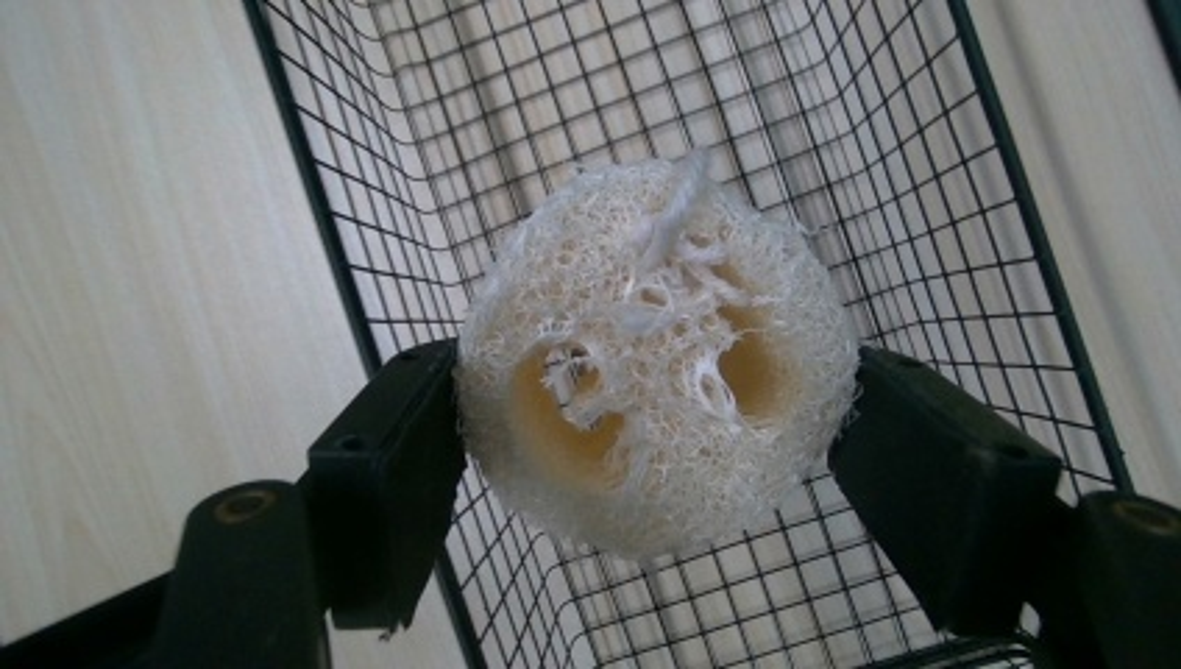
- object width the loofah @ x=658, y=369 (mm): 48
